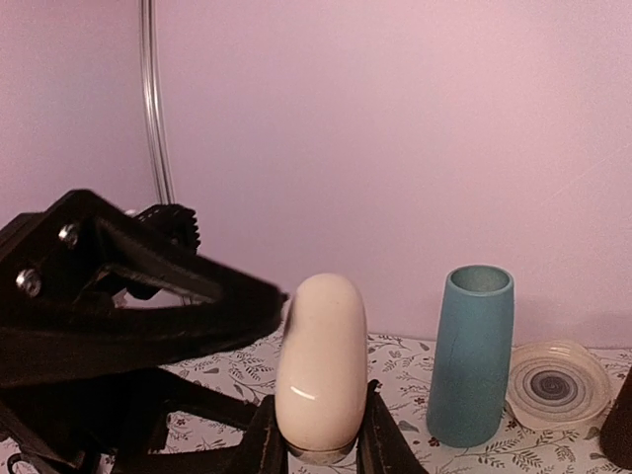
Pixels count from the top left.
Please determine how far apart the spot at pixel column 387, row 329 and the spot at pixel column 434, row 288 are. Give it in metres. Answer: It comes to 0.127 m.
Please give distance of the spot at pixel column 373, row 157 from the teal vase at column 472, row 355. Give it in metres. Answer: Around 0.352 m, point to point.
